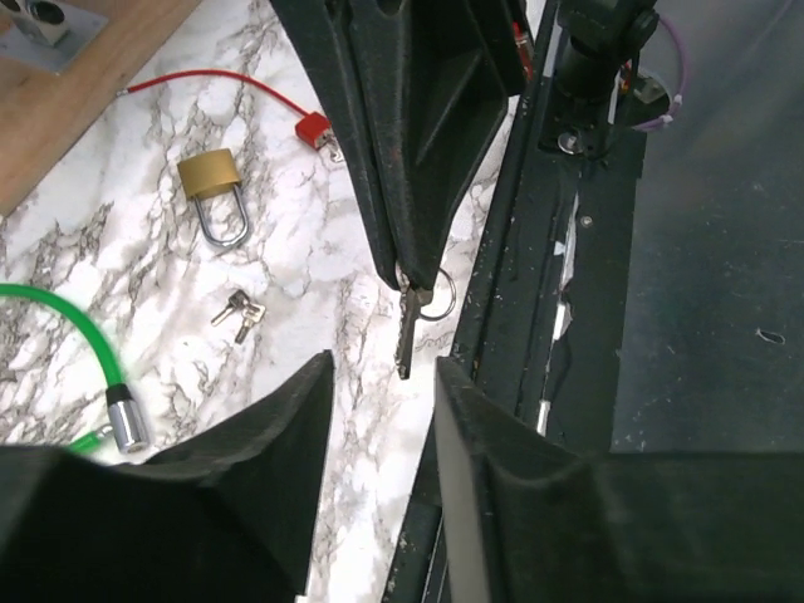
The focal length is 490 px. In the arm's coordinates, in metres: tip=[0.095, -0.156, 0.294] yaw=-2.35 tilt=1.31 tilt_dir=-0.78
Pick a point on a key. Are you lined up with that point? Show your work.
Key: at (239, 300)
Where the gripper would land if it went straight down: (394, 475)
Offset right in the image: about -0.148 m
Offset up in the image: about 0.155 m
Image right, in the arm's axes = (cos(yaw), sin(yaw)) = (cos(-2.35), sin(-2.35)) = (-0.703, -0.711)
Image up, in the arm's axes = (-sin(yaw), cos(yaw)) = (0.711, -0.703)
Move = offset right * image right + offset up * image up = -0.148 * (-0.703, -0.711) + 0.155 * (0.711, -0.703) = (0.214, -0.004) m
Goal = tip + move = (0.095, -0.156) + (0.214, -0.004) = (0.309, -0.160) m
Length of the move = sqrt(0.214^2 + (-0.004)^2) = 0.214 m
Lined up (within 0.02 m)? 0.214 >= 0.02, so no
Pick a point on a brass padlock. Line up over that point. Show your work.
Brass padlock: at (207, 175)
Where the gripper would land if it went straight down: (394, 475)
Offset right in the image: about -0.192 m
Offset up in the image: about 0.287 m
Image right, in the arm's axes = (cos(yaw), sin(yaw)) = (cos(-2.35), sin(-2.35)) = (-0.703, -0.711)
Image up, in the arm's axes = (-sin(yaw), cos(yaw)) = (0.711, -0.703)
Move = offset right * image right + offset up * image up = -0.192 * (-0.703, -0.711) + 0.287 * (0.711, -0.703) = (0.339, -0.065) m
Goal = tip + move = (0.095, -0.156) + (0.339, -0.065) = (0.434, -0.221) m
Length of the move = sqrt(0.339^2 + (-0.065)^2) = 0.345 m
Lined up before the move (within 0.02 m)? 0.345 >= 0.02, so no
